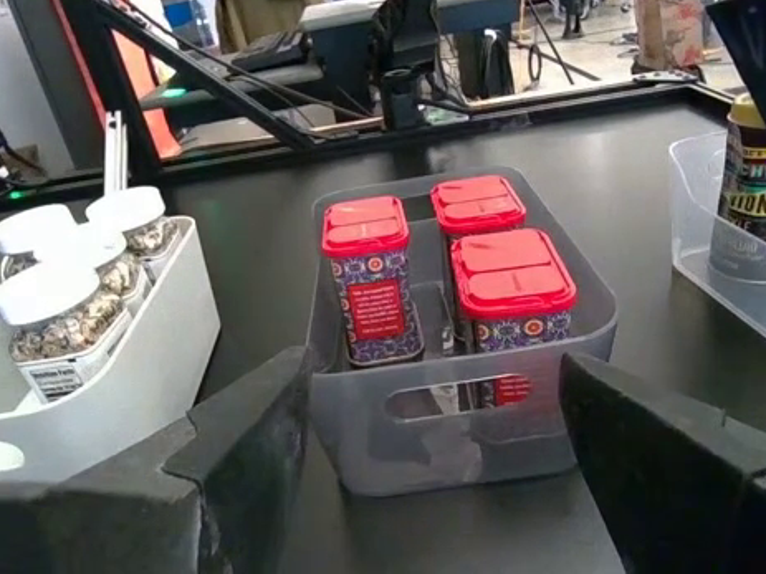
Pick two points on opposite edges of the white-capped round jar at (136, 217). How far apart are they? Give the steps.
Real size ≈ 5.3 cm
Opposite edges: (111, 194), (172, 249)
Size in pixels = √((172 - 111)² + (249 - 194)²) = 82 px
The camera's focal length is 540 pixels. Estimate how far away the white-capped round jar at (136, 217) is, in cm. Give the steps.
Distance from the camera = focal length · real size / size in pixels = 540 · 5.3 / 82 = 34.9 cm
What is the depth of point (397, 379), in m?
0.208
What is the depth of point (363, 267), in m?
0.304
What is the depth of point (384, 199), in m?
0.341
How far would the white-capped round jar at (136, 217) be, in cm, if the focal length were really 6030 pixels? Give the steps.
Distance from the camera = focal length · real size / size in pixels = 6030 · 5.3 / 82 = 389.7 cm
